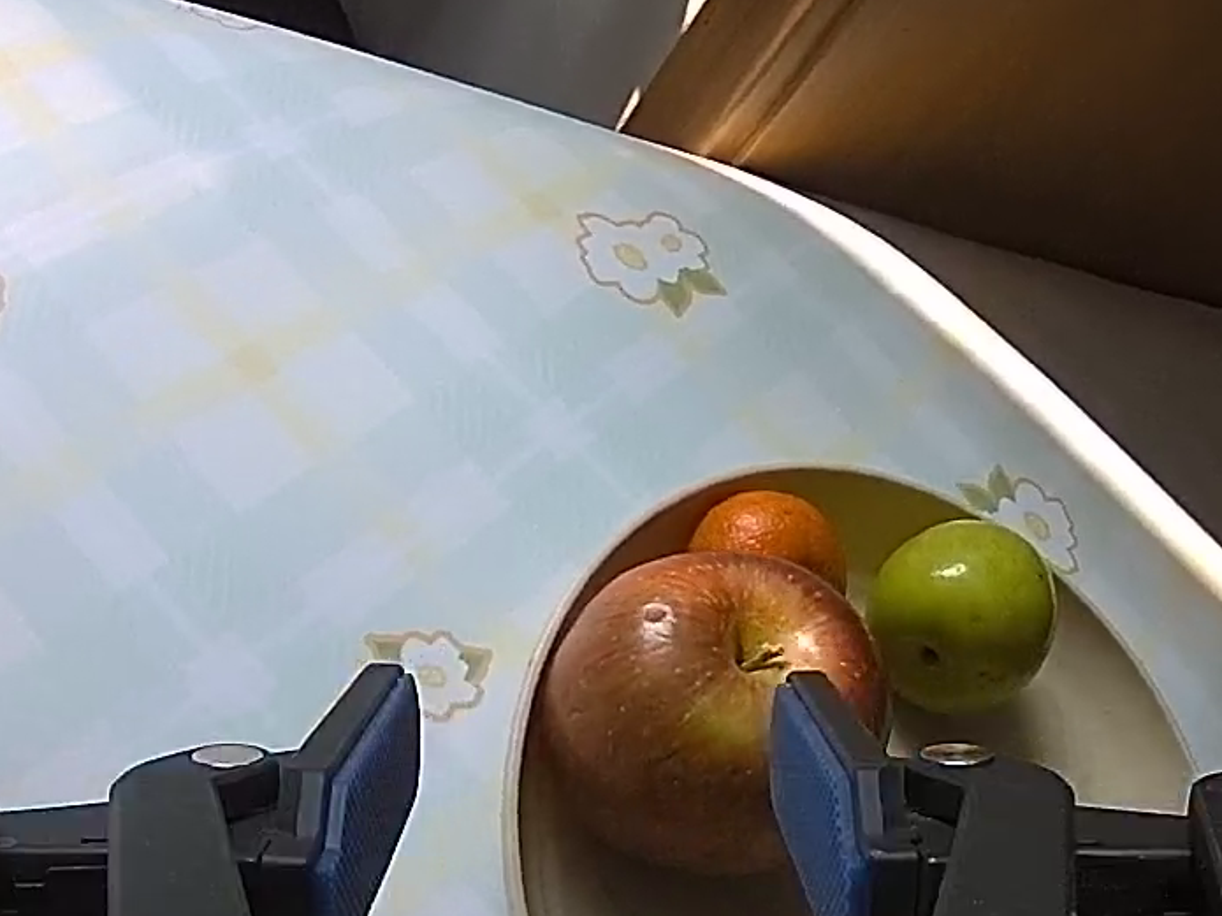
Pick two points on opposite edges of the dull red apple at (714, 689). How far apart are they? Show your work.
Real size ≈ 6.3 cm
Opposite edges: (605, 842), (802, 568)
Size in the image = √((802 − 605)² + (842 − 568)²) = 337 px
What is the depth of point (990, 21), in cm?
40.5
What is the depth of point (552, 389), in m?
0.323
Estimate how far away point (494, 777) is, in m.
0.255
